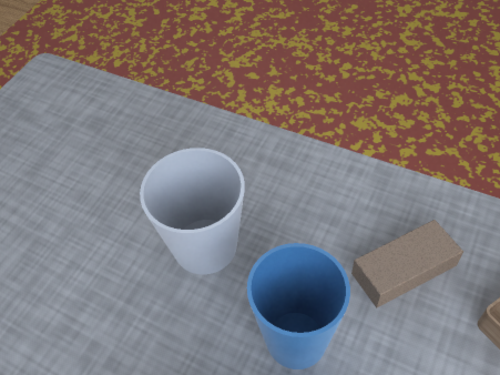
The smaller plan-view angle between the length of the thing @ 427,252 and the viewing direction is 66°.
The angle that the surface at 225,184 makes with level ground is 82°.
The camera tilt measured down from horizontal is 53°.
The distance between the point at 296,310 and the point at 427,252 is 12.3 cm.
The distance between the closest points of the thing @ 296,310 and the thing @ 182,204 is 4.4 cm.
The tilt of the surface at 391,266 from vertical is 90°.
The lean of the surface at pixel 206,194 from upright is 8°.
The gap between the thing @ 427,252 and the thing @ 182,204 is 10.3 cm.
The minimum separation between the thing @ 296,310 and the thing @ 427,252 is 4.6 cm.
